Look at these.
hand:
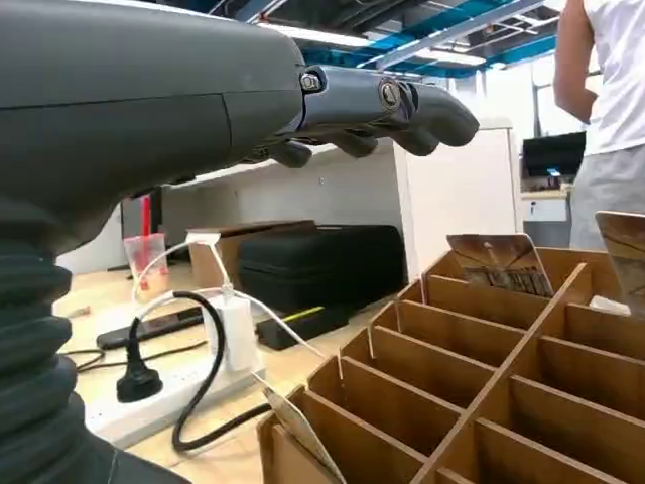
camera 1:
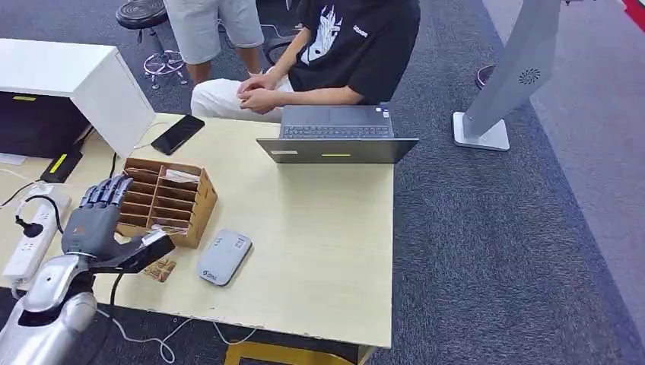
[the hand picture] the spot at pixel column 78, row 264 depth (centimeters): 148.1
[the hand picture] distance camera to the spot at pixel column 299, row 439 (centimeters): 22.8
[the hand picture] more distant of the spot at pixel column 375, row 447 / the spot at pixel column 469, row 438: spot at pixel column 375, row 447
